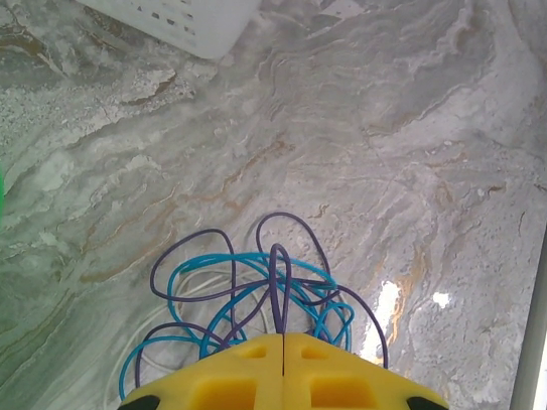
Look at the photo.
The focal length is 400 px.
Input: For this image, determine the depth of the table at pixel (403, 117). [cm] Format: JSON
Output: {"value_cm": 27.8}
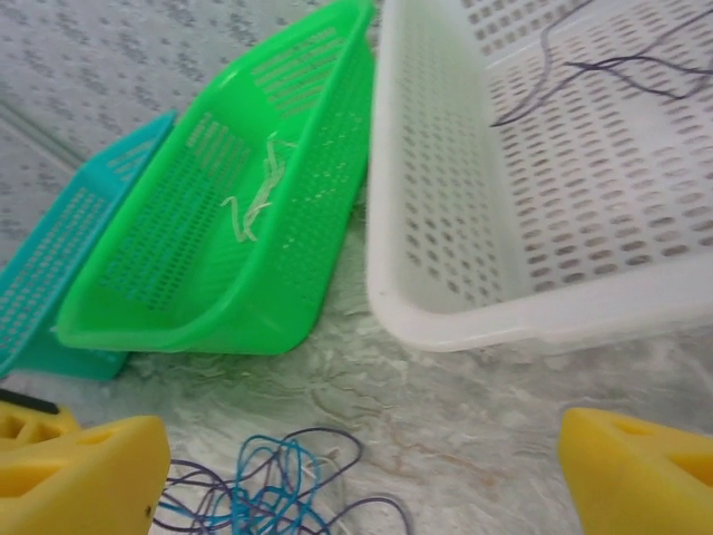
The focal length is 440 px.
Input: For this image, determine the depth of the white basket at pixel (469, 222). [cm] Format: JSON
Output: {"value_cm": 25.0}
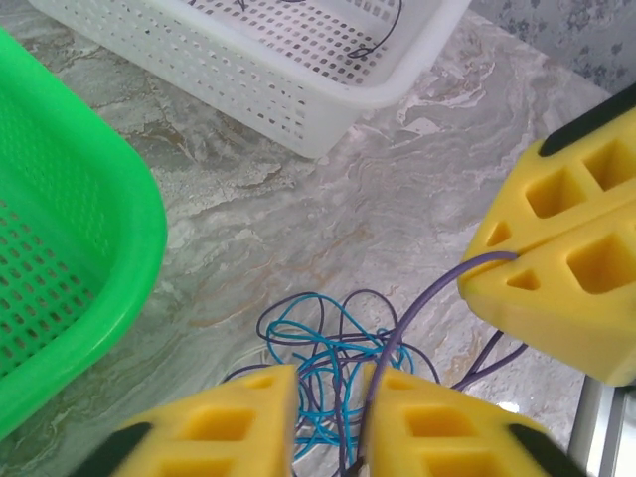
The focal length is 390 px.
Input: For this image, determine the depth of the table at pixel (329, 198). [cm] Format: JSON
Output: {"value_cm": 29.8}
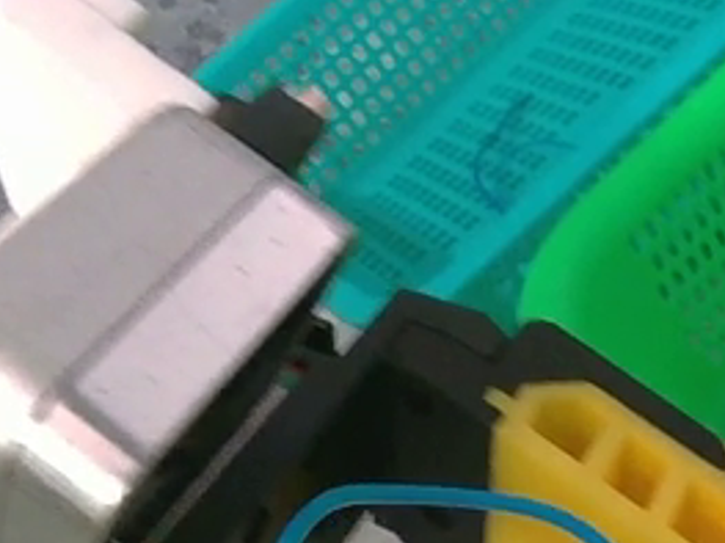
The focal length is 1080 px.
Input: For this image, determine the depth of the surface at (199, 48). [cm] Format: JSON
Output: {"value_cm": 77.2}
